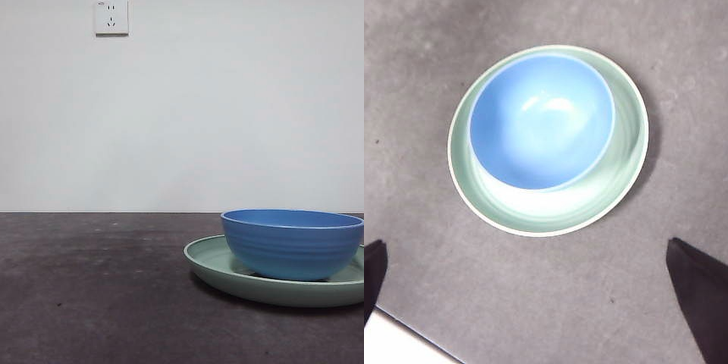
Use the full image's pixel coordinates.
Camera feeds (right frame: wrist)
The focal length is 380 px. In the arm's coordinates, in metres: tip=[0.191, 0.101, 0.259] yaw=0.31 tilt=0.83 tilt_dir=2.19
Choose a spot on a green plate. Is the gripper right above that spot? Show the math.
Green plate: at (528, 212)
Where the gripper would land: (612, 298)
Gap right in the image: about -0.073 m
Gap up in the image: about 0.080 m
Image right, in the arm's axes = (cos(yaw), sin(yaw)) = (cos(0.31), sin(0.31)) = (0.952, 0.305)
Image up, in the arm's axes = (-sin(yaw), cos(yaw)) = (-0.305, 0.952)
Move = gap right * image right + gap up * image up = -0.073 * (0.952, 0.305) + 0.080 * (-0.305, 0.952) = (-0.094, 0.054) m
Target = tip + move = (0.191, 0.101) + (-0.094, 0.054) = (0.097, 0.155) m
Distance to move = sqrt((-0.094)^2 + 0.054^2) = 0.108 m
Lined up (within 0.02 m)? 0.108 >= 0.02, so no
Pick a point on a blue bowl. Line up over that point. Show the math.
Blue bowl: at (543, 121)
Where the gripper would land: (612, 298)
Gap right in the image: about -0.056 m
Gap up in the image: about 0.176 m
Image right, in the arm's axes = (cos(yaw), sin(yaw)) = (cos(0.31), sin(0.31)) = (0.952, 0.305)
Image up, in the arm's axes = (-sin(yaw), cos(yaw)) = (-0.305, 0.952)
Move = gap right * image right + gap up * image up = -0.056 * (0.952, 0.305) + 0.176 * (-0.305, 0.952) = (-0.107, 0.150) m
Target = tip + move = (0.191, 0.101) + (-0.107, 0.150) = (0.084, 0.251) m
Distance to move = sqrt((-0.107)^2 + 0.150^2) = 0.184 m
Lined up already (within 0.02 m)? 0.184 >= 0.02, so no
